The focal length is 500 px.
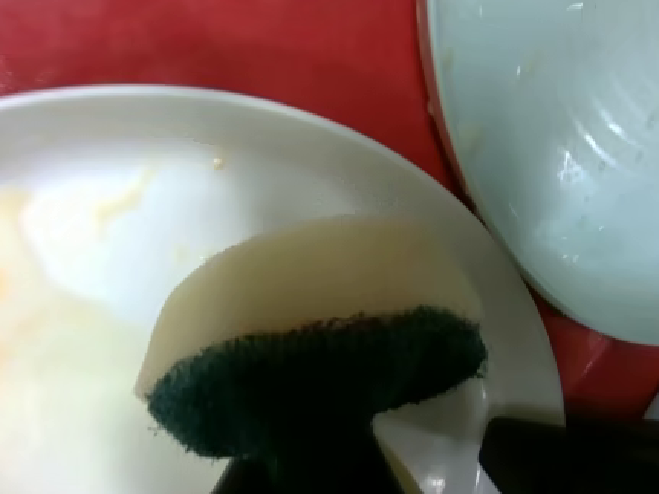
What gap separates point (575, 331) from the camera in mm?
148

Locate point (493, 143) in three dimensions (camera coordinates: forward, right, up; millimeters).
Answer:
(126, 41, 26)

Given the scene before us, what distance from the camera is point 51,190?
0.299ft

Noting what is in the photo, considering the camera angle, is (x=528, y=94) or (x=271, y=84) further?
(x=528, y=94)

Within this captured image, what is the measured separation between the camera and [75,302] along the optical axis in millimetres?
99

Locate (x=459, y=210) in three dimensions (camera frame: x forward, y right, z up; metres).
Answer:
(0.109, 0.028, 0.008)

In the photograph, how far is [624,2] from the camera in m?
0.13

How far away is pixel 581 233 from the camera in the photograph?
14.0 cm

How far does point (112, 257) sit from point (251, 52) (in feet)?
0.17

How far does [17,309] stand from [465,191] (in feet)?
0.34

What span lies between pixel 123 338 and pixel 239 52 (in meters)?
0.07

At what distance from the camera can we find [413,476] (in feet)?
0.43

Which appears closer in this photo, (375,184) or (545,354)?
(375,184)

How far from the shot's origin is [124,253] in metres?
0.10

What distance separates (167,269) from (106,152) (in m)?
0.03

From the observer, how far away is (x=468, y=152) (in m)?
0.12

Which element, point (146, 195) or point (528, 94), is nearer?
point (146, 195)

